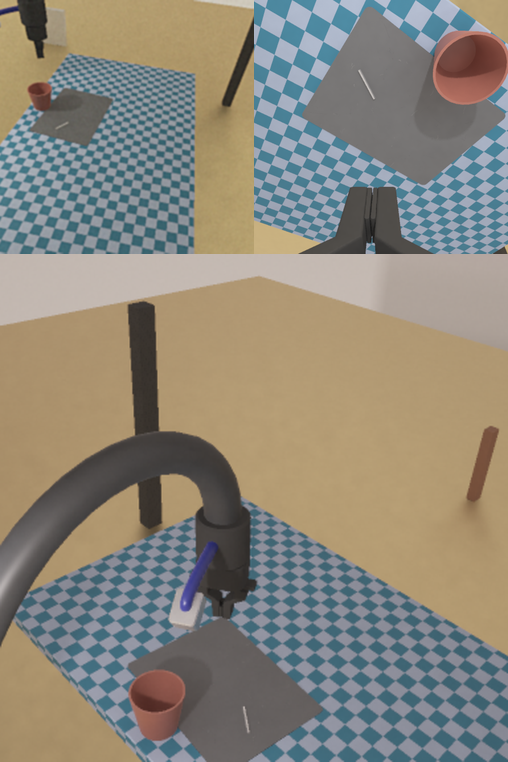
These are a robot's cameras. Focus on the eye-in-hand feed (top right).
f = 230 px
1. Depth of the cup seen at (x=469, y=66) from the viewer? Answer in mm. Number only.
316
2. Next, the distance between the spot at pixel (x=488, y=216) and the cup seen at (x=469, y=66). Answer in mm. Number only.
360
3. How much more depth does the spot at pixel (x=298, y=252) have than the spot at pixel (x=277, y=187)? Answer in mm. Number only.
1759
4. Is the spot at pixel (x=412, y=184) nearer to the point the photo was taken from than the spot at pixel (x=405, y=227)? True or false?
true
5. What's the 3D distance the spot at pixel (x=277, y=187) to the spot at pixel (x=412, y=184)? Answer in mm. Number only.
281
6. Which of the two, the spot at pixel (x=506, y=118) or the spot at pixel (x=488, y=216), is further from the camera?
spot at pixel (x=488, y=216)
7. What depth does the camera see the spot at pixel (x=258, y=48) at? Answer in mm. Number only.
330
